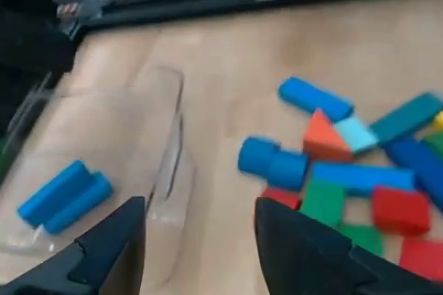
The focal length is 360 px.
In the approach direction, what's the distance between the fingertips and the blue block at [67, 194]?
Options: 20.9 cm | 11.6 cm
20.9 cm

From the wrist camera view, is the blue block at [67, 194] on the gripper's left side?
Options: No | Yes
Yes

